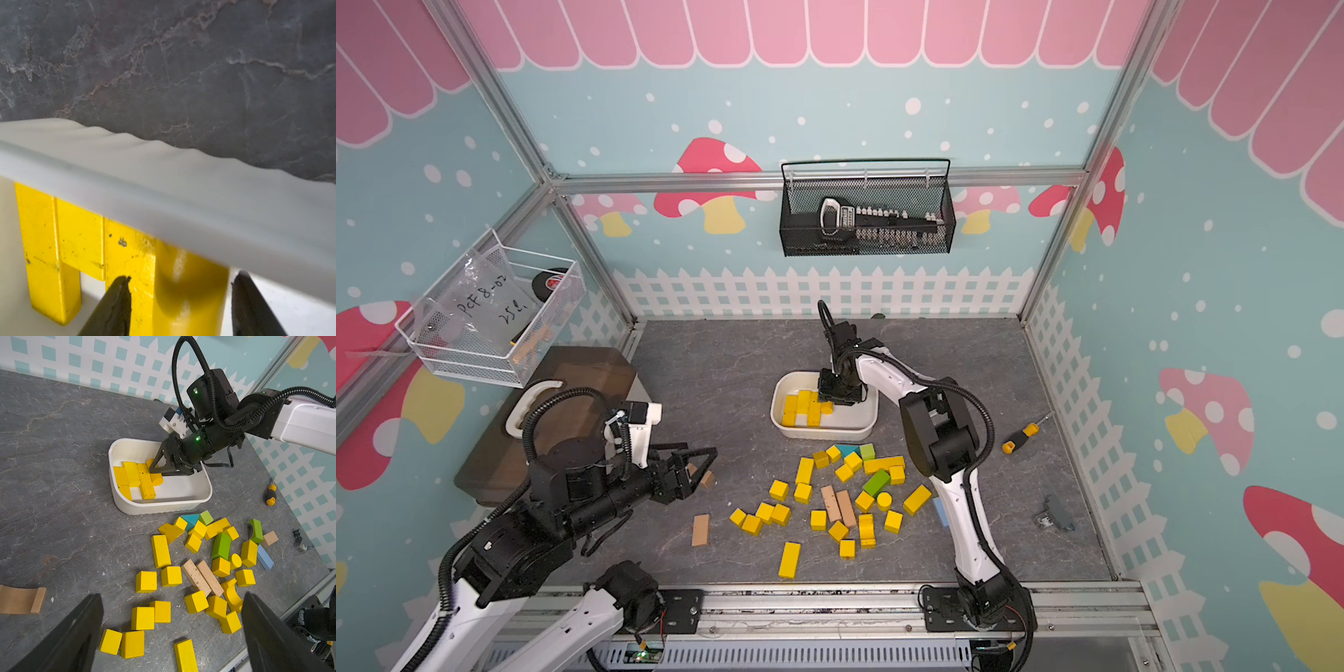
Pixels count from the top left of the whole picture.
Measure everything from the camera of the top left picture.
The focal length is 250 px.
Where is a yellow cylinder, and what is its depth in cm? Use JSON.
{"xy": [188, 324], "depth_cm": 8.8}
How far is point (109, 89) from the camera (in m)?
0.118
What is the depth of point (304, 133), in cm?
8.9
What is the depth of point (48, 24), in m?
0.124
